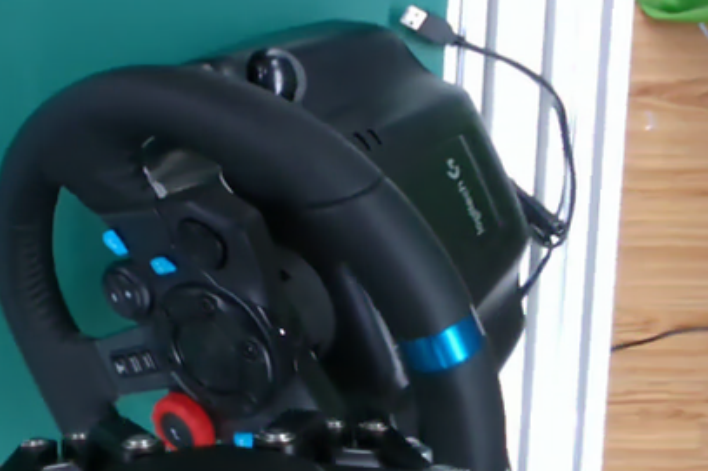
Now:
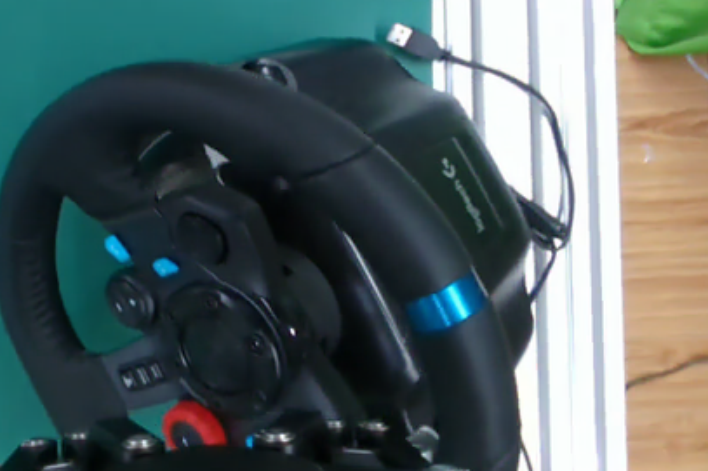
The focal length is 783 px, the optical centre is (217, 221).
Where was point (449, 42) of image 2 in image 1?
[464, 26]
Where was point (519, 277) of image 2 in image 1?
[514, 276]
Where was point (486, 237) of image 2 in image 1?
[485, 238]
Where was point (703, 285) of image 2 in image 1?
[693, 256]
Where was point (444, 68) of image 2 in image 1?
[456, 54]
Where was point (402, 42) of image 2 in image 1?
[416, 26]
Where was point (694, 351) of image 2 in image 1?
[677, 322]
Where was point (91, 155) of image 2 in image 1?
[92, 153]
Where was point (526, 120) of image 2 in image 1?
[534, 113]
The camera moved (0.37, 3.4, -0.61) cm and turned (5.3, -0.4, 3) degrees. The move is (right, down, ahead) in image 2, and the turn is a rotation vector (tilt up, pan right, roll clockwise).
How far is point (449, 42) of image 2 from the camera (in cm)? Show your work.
In image 1: (464, 26)
Lens distortion: small
With the camera's turn undone = (464, 26) rotated by (-5.3, 0.4, -3) degrees = (457, 89)
Disparity in y = 89 − 42 = 47 px
Pixels from centre = 89 − 221 = -132 px
Depth = (focal length × move down − pixels from centre × move ahead) / disparity = (783 × 3.4 − (-132) × (-0.61)) / 47 = (2662.2 − 80.52) / 47 = 2581.68 / 47 = 54.9 cm
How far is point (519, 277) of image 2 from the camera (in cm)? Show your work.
In image 1: (514, 276)
Lens distortion: small
With the camera's turn undone = (514, 276) rotated by (-5.3, 0.4, -3) degrees = (528, 334)
Disparity in y = 334 − 277 = 57 px
Pixels from centre = 334 − 221 = 113 px
Depth = (focal length × move down − pixels from centre × move ahead) / disparity = (783 × 3.4 − 113 × (-0.61)) / 57 = (2662.2 − (-68.93)) / 57 = 2731.13 / 57 = 47.9 cm
